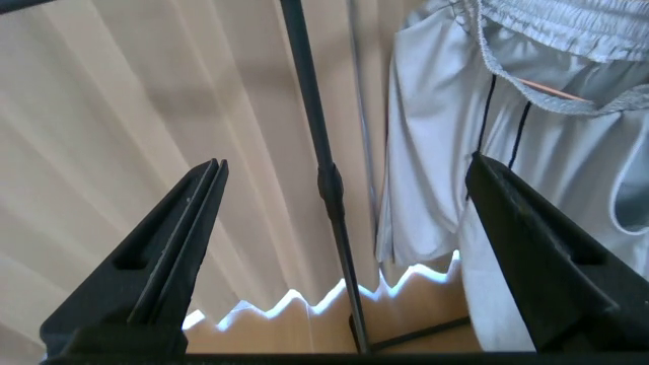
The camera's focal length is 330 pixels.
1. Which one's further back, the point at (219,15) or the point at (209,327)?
The point at (209,327)
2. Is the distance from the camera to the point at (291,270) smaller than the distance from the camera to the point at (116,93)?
No
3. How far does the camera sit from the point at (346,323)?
40.6 inches
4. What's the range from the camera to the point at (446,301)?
41.0 inches
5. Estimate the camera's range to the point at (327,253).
36.1 inches
